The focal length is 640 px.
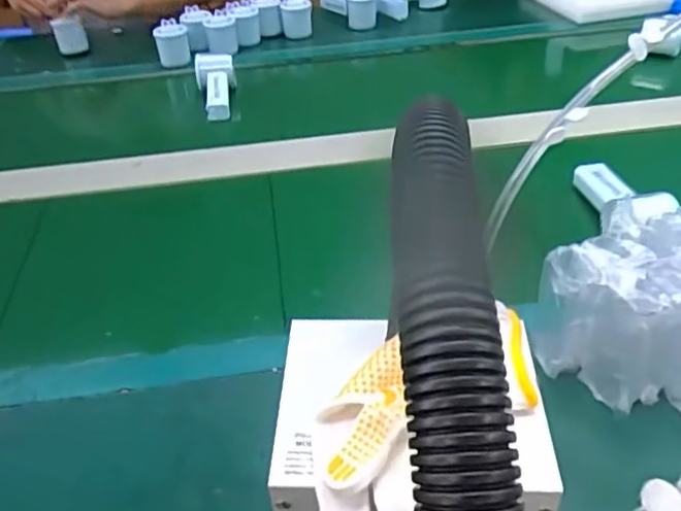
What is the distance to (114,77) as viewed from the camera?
56.16 inches

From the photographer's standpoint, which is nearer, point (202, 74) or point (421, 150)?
point (421, 150)

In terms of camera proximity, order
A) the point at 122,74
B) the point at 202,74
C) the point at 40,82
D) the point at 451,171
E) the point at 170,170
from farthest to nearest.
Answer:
the point at 122,74 > the point at 40,82 > the point at 202,74 > the point at 170,170 > the point at 451,171

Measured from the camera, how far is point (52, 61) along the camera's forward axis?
1.41 m

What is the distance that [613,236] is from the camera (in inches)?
20.37

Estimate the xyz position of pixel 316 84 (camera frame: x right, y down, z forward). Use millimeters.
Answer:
(-52, -369, 1391)

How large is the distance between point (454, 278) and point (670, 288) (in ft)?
1.14

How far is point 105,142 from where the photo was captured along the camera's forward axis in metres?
1.52

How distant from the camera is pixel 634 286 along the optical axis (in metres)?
0.46

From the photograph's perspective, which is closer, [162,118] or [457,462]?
[457,462]

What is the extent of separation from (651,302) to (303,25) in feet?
3.30

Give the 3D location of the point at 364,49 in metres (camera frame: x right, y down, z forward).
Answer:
(0.050, -0.423, 1.325)

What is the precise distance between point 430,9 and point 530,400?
1.16 m

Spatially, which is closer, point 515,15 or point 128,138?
point 515,15

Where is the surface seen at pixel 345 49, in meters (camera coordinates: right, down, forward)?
(0.009, -0.420, 1.315)

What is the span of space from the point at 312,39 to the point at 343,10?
84 millimetres

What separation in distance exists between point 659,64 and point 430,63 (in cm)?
58.0

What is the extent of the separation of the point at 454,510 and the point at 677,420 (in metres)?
0.41

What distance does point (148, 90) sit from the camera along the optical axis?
4.934ft

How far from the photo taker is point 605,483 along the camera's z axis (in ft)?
1.47

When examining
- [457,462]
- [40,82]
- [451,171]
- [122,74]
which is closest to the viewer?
[457,462]

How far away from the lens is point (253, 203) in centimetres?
106.8

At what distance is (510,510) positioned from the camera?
0.16 m
